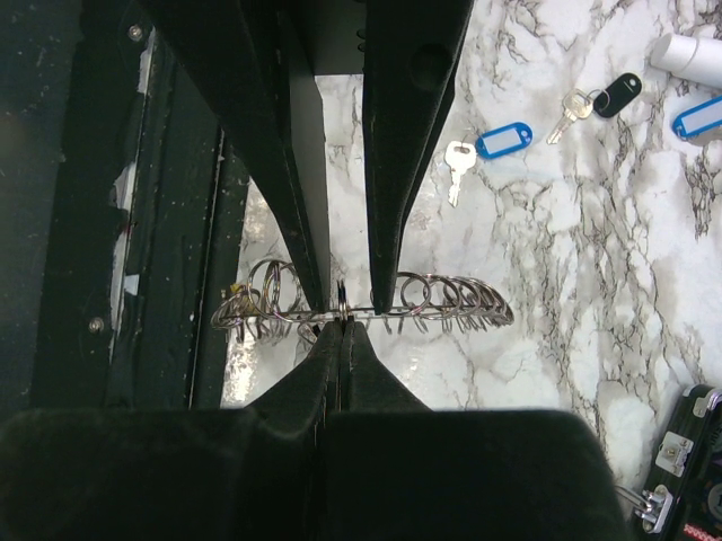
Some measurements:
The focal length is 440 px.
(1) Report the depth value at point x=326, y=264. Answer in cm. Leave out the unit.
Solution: 14.1
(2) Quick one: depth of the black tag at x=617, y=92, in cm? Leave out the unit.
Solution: 36.6
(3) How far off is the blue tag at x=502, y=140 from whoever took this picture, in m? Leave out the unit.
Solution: 0.363
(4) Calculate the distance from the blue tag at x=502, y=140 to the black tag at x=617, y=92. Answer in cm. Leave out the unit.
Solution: 10.6
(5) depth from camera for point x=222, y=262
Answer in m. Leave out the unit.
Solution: 0.359
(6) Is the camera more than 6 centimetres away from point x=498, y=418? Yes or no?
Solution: No
